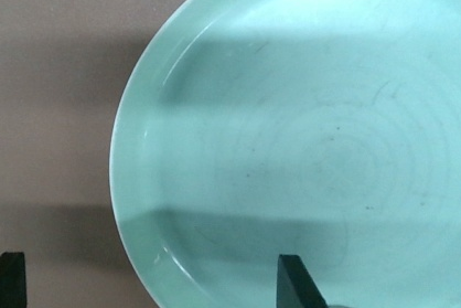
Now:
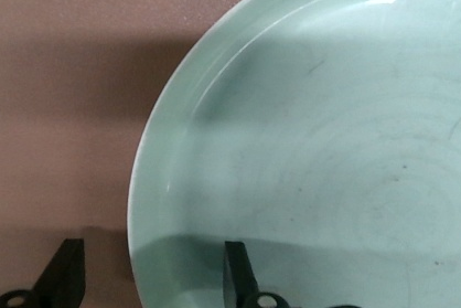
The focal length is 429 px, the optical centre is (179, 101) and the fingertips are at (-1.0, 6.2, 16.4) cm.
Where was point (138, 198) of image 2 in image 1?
[118, 177]
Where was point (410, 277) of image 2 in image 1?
[347, 220]
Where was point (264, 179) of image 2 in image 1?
[223, 142]
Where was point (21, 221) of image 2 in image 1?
[26, 197]
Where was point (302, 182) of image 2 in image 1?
[255, 144]
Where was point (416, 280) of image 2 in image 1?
[351, 223]
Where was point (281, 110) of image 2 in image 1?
[235, 84]
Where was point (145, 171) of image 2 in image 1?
[121, 154]
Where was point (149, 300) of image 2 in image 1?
[138, 263]
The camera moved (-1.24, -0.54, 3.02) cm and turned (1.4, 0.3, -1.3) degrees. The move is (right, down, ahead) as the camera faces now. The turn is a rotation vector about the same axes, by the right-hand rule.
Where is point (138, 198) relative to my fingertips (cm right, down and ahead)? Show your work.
Same point in image 1: (118, 177)
Lens distortion: small
Without the rotation = (118, 177) rotated by (-1.4, -0.3, 1.3) degrees = (114, 186)
Disparity in x = 114 - 138 = -24 px
Pixels from centre = 114 - 179 = -65 px
Depth = (focal length * move right - pixels from centre * move ahead) / disparity = (429 * (-1.24) - (-65) * 3.02) / (-24) = (-531.96 - (-196.3)) / (-24) = -335.66 / (-24) = 14.0 cm
Right of the camera = (x - centre x) * depth / focal length = (138 - 179) * 14.0 / 429 = -1.3 cm
Down from the camera = (y - centre y) * depth / focal length = (198 - 101) * 14.0 / 429 = 3.2 cm
Offset = (right, down, depth) - fingertips = (-1.3, 3.2, 14.0) - (-1.0, 6.2, 16.4) = (-0.3, -3.0, -2.4) cm
Is that point where the fingertips would close? no
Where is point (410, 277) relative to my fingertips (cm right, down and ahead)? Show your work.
Same point in image 1: (347, 220)
Lens distortion: small
Without the rotation = (347, 220) rotated by (-1.4, -0.3, 1.3) degrees = (343, 235)
Disparity in x = 343 - 410 = -67 px
Pixels from centre = 343 - 179 = 164 px
Depth = (focal length * move right - pixels from centre * move ahead) / disparity = (429 * (-1.24) - 164 * 3.02) / (-67) = (-531.96 - 495.28) / (-67) = -1027.24 / (-67) = 15.3 cm
Right of the camera = (x - centre x) * depth / focal length = (410 - 179) * 15.3 / 429 = 8.2 cm
Down from the camera = (y - centre y) * depth / focal length = (277 - 101) * 15.3 / 429 = 6.3 cm
Offset = (right, down, depth) - fingertips = (8.2, 6.3, 15.3) - (-1.0, 6.2, 16.4) = (9.2, 0.1, -1.1) cm
Is that point where the fingertips would close? no
